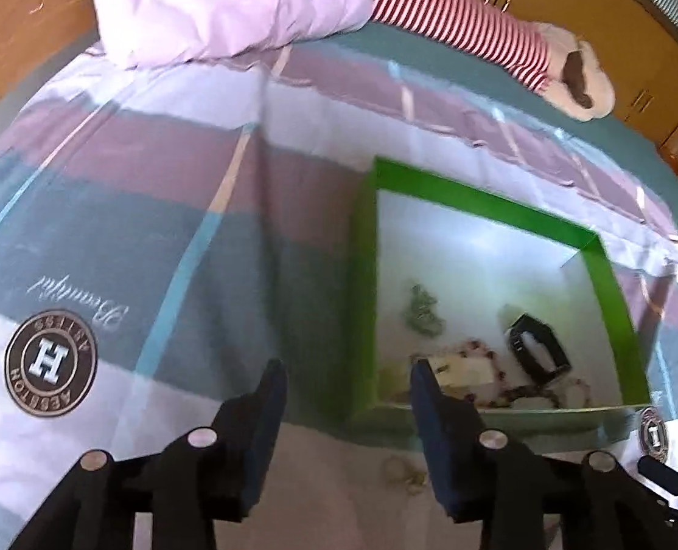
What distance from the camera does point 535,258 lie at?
0.39m

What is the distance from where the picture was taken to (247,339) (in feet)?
0.84

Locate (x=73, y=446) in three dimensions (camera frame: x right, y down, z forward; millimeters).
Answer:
(-172, 111, 178)

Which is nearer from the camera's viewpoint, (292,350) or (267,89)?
(292,350)

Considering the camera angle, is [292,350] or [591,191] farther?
[591,191]

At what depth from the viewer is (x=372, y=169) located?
0.29 metres

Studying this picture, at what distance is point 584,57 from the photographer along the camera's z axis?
759 millimetres

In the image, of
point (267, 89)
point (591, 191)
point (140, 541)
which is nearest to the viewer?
point (140, 541)

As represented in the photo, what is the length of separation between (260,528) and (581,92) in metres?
1.13

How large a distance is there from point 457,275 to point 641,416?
11.87 inches

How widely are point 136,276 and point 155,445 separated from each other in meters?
0.13

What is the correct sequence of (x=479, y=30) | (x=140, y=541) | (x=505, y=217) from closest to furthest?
(x=140, y=541) < (x=505, y=217) < (x=479, y=30)

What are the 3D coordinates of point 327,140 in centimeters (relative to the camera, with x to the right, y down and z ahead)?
(-1.4, -15.6, 41.5)

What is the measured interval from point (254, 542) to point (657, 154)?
1793 mm

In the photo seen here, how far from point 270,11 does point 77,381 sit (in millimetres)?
530

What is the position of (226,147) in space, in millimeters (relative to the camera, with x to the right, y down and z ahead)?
(-118, -133, 363)

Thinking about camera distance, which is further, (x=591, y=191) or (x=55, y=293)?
(x=591, y=191)

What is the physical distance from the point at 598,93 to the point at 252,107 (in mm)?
991

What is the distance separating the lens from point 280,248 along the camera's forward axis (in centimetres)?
31.0

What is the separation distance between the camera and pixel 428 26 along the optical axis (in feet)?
2.53

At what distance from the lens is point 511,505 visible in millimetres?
55

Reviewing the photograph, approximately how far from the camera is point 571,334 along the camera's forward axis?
0.35 meters

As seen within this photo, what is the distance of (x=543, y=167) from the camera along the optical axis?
1.812 ft
